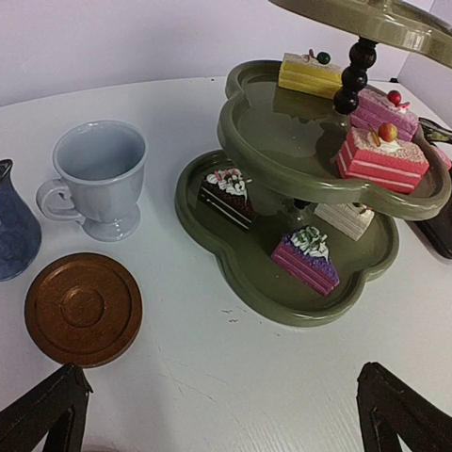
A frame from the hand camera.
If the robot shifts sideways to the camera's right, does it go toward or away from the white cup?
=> away from
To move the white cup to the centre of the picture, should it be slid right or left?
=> right
